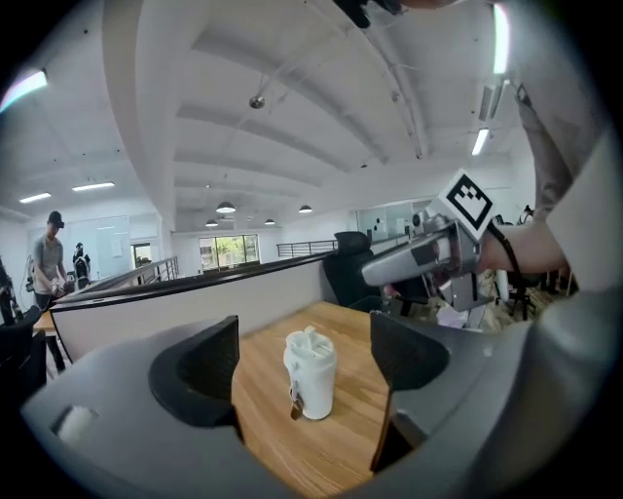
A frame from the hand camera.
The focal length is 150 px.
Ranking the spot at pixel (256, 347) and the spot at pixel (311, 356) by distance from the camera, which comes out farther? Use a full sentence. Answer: Of the spot at pixel (256, 347) and the spot at pixel (311, 356), the one with the larger depth is the spot at pixel (256, 347).
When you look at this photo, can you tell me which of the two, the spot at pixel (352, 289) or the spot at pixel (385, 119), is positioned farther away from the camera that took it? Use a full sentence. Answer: In terms of distance to the camera, between the spot at pixel (352, 289) and the spot at pixel (385, 119) the larger belongs to the spot at pixel (385, 119).
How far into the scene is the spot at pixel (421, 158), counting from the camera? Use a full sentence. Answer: Along the camera's viewing axis, the spot at pixel (421, 158) is 372 centimeters out.
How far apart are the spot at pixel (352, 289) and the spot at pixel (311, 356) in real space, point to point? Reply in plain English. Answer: Straight-line distance, the spot at pixel (352, 289) to the spot at pixel (311, 356): 81 centimeters.
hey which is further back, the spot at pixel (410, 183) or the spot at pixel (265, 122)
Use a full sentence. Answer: Of the spot at pixel (410, 183) and the spot at pixel (265, 122), the one farther from the camera is the spot at pixel (410, 183).
